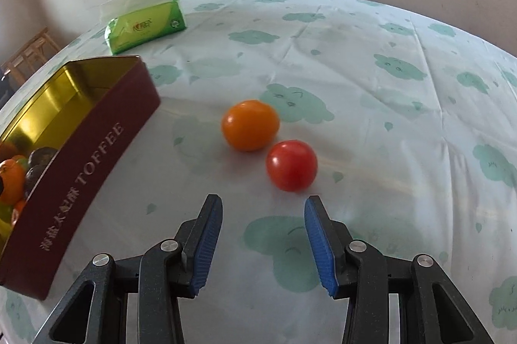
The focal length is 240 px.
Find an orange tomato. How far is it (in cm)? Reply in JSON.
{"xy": [251, 123], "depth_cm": 15.0}
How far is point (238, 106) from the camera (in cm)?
15.7
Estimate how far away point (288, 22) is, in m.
0.32
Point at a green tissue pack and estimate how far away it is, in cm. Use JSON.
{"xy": [145, 14], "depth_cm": 29.5}
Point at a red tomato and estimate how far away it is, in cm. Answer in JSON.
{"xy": [291, 164], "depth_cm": 13.2}
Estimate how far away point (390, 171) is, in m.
0.15
